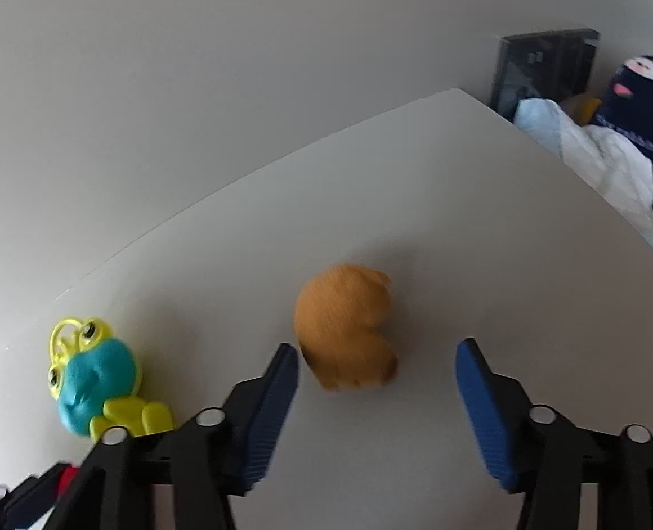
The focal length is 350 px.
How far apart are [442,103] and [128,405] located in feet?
0.84

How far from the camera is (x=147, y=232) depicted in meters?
0.19

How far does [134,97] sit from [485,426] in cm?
19.0

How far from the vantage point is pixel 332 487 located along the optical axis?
110mm

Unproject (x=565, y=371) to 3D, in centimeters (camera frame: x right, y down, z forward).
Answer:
(9.8, 4.5, 11.4)

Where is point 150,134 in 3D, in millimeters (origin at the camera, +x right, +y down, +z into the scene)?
(-92, -65, 151)

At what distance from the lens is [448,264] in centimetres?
14.9

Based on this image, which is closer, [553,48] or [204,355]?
[204,355]

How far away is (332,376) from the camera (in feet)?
0.38

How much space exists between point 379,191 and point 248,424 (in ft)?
0.45

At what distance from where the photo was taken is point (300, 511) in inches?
4.20

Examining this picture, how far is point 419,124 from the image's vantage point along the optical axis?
0.666ft

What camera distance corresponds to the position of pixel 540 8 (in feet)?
0.61

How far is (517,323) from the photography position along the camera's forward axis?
0.424 ft

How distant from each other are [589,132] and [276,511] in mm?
396

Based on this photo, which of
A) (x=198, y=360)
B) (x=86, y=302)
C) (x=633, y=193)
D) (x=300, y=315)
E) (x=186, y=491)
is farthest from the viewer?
(x=633, y=193)

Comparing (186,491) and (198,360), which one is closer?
(186,491)
